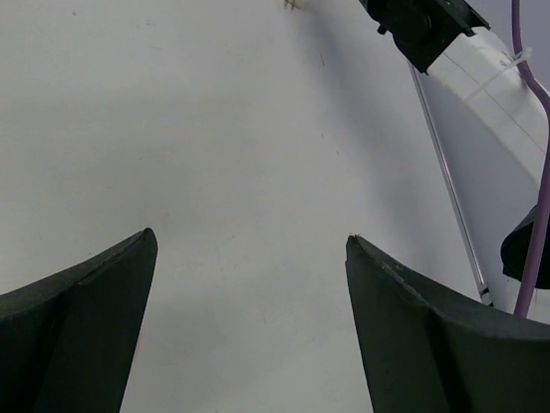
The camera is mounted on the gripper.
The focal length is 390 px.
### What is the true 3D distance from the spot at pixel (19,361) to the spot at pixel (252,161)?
17.2 inches.

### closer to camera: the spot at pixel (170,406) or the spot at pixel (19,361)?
The spot at pixel (19,361).

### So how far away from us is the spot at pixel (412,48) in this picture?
15.5 inches.

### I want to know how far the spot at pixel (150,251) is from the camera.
5.7 inches.

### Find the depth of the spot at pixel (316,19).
25.0 inches.

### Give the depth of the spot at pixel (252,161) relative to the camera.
19.5 inches.

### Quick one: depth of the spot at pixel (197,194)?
17.4 inches.

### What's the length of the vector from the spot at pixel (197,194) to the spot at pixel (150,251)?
11.8 inches.

